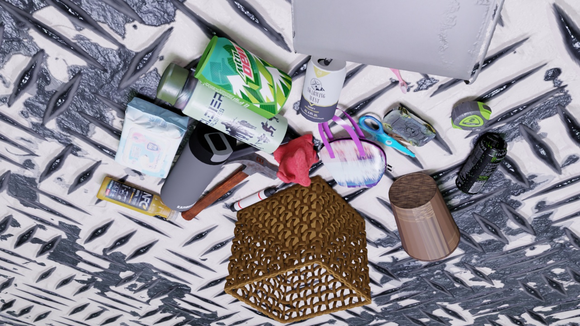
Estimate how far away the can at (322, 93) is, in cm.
69.7
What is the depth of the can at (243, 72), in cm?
68.3
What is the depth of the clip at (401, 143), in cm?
81.9
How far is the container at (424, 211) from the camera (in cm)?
91.1
